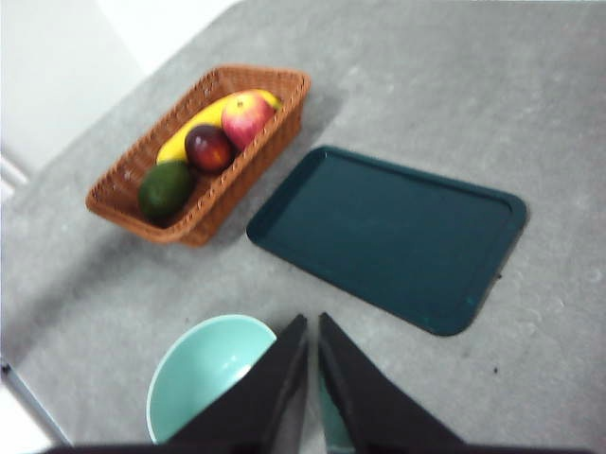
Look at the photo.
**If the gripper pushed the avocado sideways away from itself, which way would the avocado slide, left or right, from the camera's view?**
Left.

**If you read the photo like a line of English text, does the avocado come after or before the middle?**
Before.

